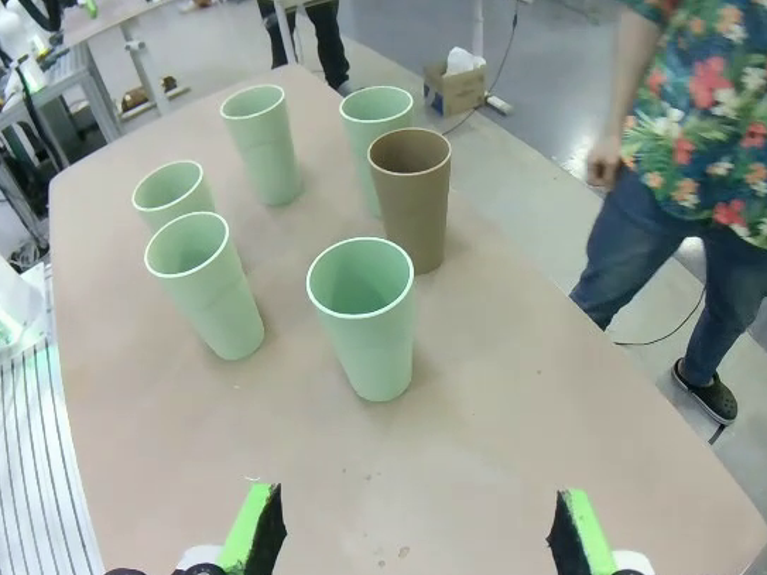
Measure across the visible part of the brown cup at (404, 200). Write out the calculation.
Physical size ≈ 7.2 cm
Opposite edges: (379, 200), (447, 200)
Size in pixels = 447 − 379 = 68 px
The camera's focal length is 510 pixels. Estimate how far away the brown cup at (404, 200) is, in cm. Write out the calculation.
Distance = focal length × physical size ÷ size in pixels = 510 × 7.2 ÷ 68 = 54.0 cm
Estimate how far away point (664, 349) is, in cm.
155.6
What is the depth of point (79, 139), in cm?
248.6
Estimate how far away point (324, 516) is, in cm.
45.8
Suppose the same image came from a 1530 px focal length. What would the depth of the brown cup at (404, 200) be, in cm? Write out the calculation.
Distance = focal length × physical size ÷ size in pixels = 1530 × 7.2 ÷ 68 = 162.0 cm
